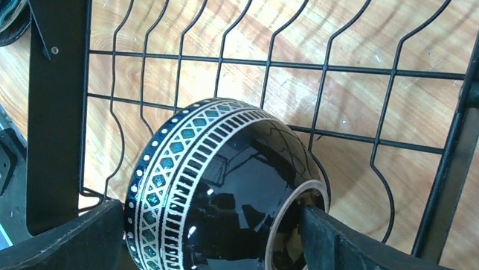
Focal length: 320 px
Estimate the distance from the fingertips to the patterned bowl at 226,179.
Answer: Close to 36 millimeters.
